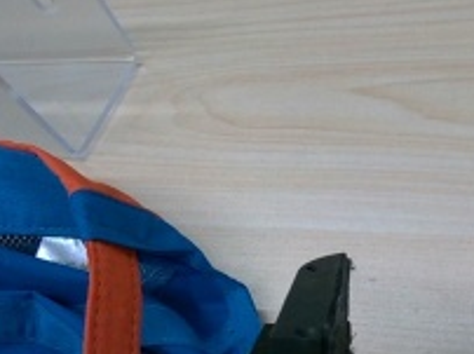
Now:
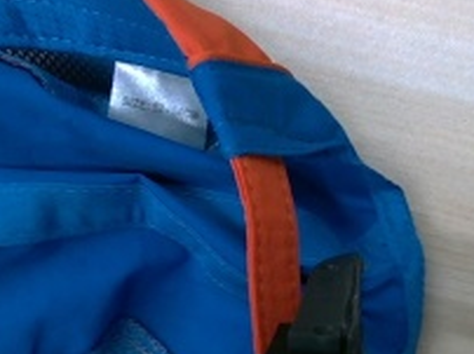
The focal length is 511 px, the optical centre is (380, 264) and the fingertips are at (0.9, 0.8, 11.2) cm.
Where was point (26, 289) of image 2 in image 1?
out of view
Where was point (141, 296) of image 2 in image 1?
out of view
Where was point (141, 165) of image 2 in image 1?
[39, 287]
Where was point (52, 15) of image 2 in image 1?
[1, 210]
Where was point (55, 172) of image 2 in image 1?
out of view
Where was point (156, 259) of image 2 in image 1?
out of view
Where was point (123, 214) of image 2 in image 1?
[15, 327]
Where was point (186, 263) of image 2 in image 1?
out of view
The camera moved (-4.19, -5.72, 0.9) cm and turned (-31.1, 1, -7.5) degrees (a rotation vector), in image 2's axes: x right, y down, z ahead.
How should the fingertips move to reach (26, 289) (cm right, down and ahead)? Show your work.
Same point in image 1: out of view, so can't triangulate
Estimated depth ~ 11.9 cm
Right of the camera = (x - centre x) * depth / focal length = (26 - 380) * 11.9 / 511 = -8.2 cm
Down from the camera = (y - centre y) * depth / focal length = (289 - 264) * 11.9 / 511 = 0.6 cm
From the fingertips = (right, down, depth) - fingertips = (-8.2, 0.6, 11.9) - (0.9, 0.8, 11.2) = (-9.1, -0.2, 0.7) cm
Would closing now pinch that exact spot? no
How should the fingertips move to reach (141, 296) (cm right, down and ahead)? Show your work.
Same point in image 1: out of view, so can't triangulate
Estimated depth ~ 12.0 cm
Right of the camera = (x - centre x) * depth / focal length = (141 - 380) * 12.0 / 511 = -5.6 cm
Down from the camera = (y - centre y) * depth / focal length = (296 - 264) * 12.0 / 511 = 0.8 cm
From the fingertips = (right, down, depth) - fingertips = (-5.6, 0.8, 12.0) - (0.9, 0.8, 11.2) = (-6.5, 0.0, 0.8) cm
Would closing now pinch that exact spot? no
